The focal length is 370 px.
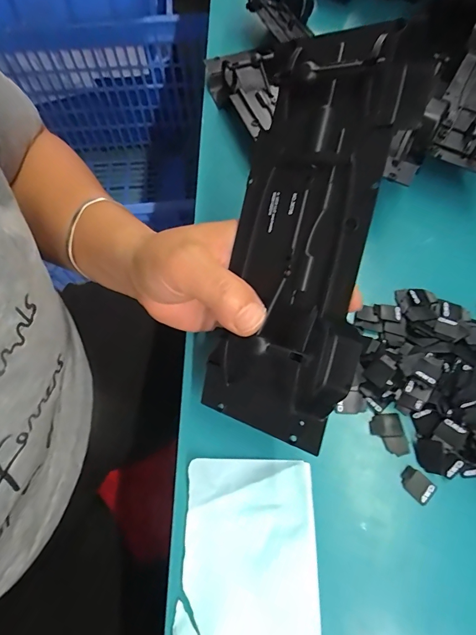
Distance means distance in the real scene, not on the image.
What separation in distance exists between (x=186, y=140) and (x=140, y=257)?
110.2 centimetres

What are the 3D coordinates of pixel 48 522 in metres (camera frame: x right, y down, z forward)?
(-0.154, 0.167, 0.298)

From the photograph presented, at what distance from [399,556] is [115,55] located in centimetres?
118.6

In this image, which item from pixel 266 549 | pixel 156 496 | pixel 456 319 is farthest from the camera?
pixel 156 496

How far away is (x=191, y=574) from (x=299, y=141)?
22.3 cm

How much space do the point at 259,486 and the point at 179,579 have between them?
61 millimetres

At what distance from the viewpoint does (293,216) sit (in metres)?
0.18

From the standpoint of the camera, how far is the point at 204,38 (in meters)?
1.01

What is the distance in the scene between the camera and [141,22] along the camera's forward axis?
0.92m

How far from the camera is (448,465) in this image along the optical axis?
0.21 metres

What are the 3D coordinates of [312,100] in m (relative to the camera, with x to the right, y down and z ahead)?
(0.034, -0.101, 0.169)

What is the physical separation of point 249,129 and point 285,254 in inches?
6.78

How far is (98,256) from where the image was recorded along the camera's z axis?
0.801 feet

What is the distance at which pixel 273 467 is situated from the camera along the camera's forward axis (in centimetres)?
21.4

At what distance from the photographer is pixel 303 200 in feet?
0.58

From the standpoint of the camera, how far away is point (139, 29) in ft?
3.02

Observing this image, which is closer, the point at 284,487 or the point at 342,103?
the point at 342,103

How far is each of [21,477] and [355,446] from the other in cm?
20.2

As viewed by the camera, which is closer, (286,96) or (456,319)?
(286,96)

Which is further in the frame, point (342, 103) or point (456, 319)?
point (456, 319)

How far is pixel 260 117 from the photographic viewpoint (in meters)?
0.30

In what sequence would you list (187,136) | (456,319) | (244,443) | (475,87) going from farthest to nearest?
(187,136), (475,87), (456,319), (244,443)

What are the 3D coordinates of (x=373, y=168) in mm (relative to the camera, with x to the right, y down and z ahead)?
(59, -64, 158)
